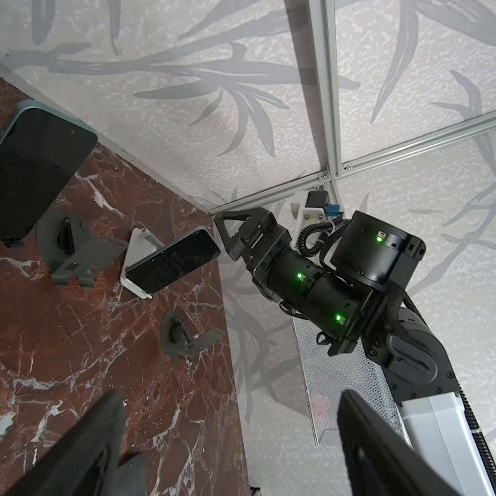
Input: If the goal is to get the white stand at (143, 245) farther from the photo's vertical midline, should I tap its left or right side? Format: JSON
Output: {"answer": "right"}
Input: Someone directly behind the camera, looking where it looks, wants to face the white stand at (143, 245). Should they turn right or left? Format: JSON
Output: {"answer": "left"}
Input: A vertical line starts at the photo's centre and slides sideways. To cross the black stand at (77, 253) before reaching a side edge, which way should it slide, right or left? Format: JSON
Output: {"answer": "left"}
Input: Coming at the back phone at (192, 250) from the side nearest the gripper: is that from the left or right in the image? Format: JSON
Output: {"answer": "right"}
